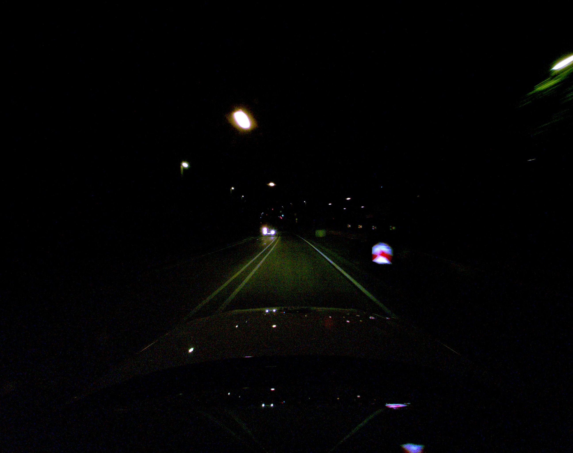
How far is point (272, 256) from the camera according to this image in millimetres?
11393

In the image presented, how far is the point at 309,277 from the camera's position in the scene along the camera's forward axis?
21.1ft

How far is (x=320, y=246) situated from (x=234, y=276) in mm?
9812

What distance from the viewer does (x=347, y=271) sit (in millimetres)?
7123

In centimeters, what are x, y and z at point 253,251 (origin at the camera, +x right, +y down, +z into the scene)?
(-234, 165, 1368)

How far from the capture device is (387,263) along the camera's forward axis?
669 centimetres

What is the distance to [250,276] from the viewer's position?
22.2 feet

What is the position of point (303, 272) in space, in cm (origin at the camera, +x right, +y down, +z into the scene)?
(43, 158, 731)

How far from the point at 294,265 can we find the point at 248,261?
97.2 inches

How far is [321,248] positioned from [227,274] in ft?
28.1

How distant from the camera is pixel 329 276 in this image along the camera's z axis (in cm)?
654

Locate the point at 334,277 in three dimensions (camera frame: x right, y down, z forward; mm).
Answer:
(1325, 1562, 6458)

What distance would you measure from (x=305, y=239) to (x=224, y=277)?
19.7 m

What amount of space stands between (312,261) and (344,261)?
1.45 meters

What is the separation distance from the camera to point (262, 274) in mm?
7011

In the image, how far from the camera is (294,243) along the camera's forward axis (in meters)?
19.9

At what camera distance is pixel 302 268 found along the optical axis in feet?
25.8
